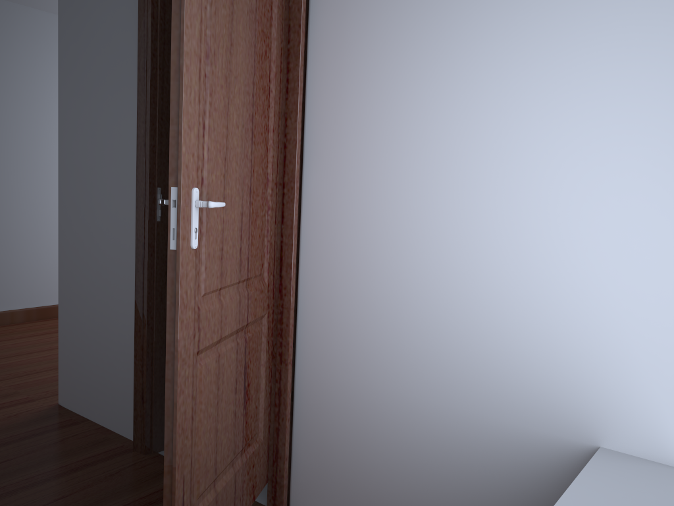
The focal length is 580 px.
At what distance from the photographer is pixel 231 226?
1556 mm

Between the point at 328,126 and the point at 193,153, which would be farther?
the point at 328,126

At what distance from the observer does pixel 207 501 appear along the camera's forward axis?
1.52 metres

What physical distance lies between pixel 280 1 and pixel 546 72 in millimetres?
858

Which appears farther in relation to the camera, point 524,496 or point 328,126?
point 328,126

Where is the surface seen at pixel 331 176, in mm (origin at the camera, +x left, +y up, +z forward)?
(18, 242, 1843)

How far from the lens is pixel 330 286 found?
1866 millimetres

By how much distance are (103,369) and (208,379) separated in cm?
145

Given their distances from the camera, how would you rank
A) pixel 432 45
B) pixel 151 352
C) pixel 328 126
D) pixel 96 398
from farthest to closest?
pixel 96 398 > pixel 151 352 > pixel 328 126 > pixel 432 45

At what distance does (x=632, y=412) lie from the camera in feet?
4.42

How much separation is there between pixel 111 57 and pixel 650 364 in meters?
2.36

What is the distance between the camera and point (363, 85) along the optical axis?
175 centimetres

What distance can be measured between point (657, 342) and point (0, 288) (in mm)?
4647

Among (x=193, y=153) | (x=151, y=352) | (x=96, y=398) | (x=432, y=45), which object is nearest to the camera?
(x=193, y=153)

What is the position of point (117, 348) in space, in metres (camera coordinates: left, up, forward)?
(0.99, -0.43, 2.62)

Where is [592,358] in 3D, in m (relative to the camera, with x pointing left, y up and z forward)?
(-0.61, -0.25, 1.39)

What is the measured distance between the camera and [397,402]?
1734 millimetres

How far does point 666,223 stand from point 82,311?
2.48m

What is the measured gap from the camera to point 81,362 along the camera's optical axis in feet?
9.24

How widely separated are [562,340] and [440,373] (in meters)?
0.36

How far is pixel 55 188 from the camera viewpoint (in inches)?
189

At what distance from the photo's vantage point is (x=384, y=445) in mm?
1770

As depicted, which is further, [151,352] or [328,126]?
[151,352]
